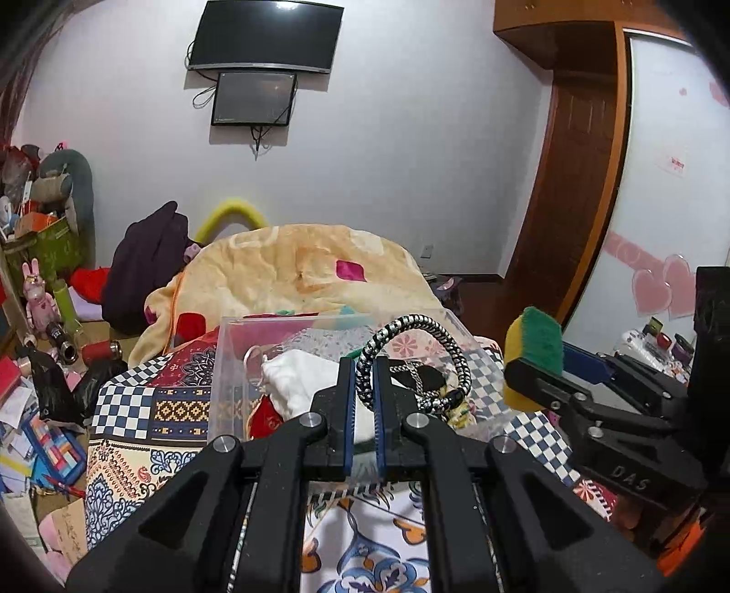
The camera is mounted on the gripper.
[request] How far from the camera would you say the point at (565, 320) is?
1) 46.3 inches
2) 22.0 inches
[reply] 1
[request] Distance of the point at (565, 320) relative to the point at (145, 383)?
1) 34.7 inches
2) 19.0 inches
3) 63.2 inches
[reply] 3
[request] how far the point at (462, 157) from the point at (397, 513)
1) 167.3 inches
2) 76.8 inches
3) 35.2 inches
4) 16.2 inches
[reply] 2
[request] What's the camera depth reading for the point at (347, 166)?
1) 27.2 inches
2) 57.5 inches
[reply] 2
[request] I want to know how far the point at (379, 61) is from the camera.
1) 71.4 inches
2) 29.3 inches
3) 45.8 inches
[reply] 3
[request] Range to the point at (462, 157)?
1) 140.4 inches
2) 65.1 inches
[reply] 2
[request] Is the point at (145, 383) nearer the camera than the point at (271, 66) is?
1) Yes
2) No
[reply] 1
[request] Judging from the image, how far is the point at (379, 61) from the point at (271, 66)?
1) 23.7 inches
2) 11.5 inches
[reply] 1
